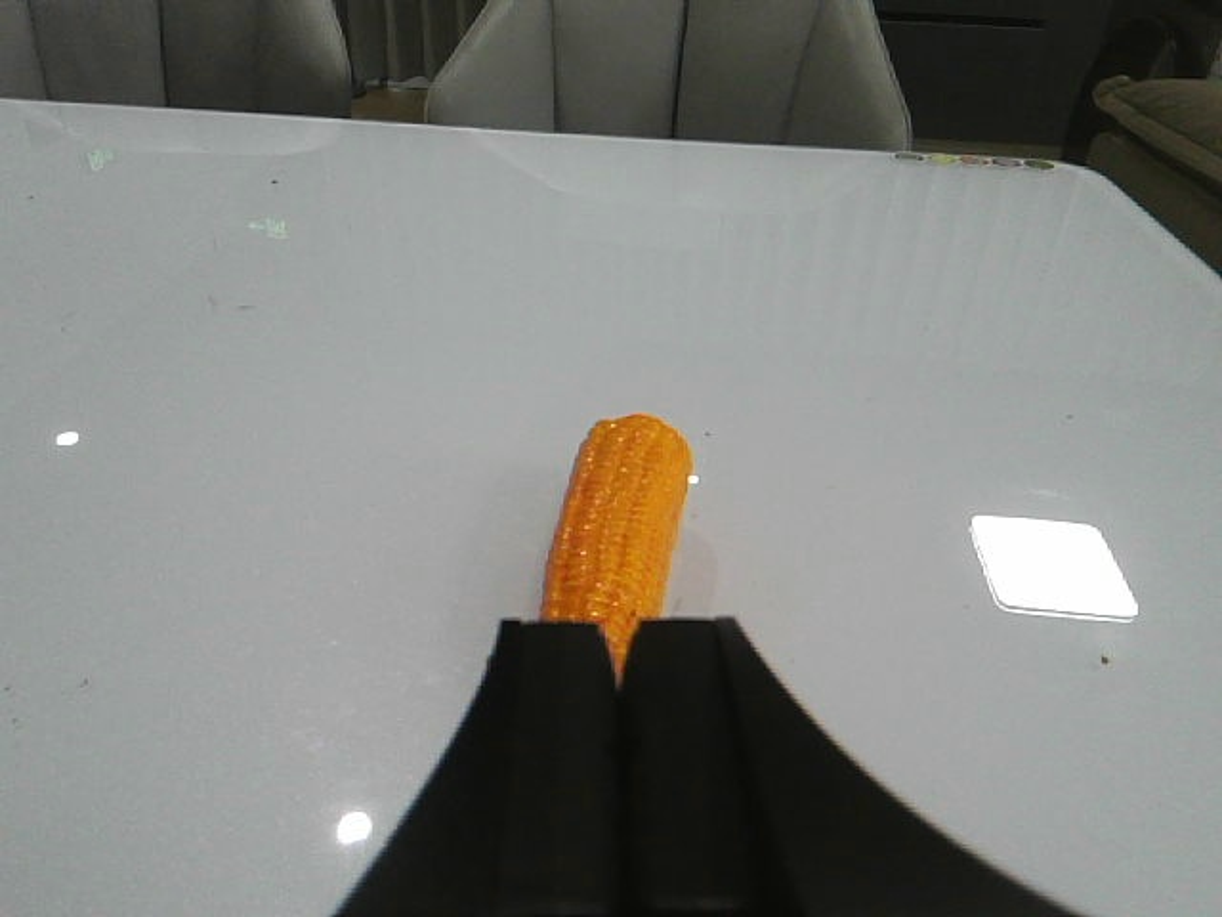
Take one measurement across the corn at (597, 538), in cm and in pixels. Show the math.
True span ≈ 4.2 cm
Edge pixels: (556, 528), (673, 556)
Apparent span = sqrt((673 - 556)^2 + (556 - 528)^2) = 120 px
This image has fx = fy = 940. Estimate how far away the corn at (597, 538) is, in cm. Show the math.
Distance = focal length * true span / apparent span = 940 * 4.2 / 120 = 32.9 cm
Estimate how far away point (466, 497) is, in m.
0.400
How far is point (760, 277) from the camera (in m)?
0.607
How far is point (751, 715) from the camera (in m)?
0.089
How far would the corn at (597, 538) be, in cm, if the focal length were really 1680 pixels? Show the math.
Distance = focal length * true span / apparent span = 1680 * 4.2 / 120 = 58.8 cm
